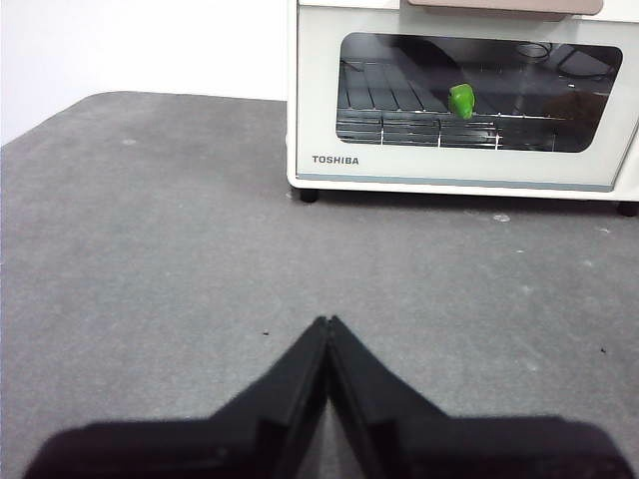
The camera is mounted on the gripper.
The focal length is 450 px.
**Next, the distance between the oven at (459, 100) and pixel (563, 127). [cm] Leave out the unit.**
9.5

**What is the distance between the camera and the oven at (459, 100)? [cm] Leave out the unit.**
37.9

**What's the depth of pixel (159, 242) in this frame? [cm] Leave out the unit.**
37.5

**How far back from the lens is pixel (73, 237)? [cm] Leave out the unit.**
37.6

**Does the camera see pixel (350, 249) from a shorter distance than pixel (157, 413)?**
no

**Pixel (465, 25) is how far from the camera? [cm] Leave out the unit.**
34.3

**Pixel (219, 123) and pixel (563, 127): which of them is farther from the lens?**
pixel (219, 123)

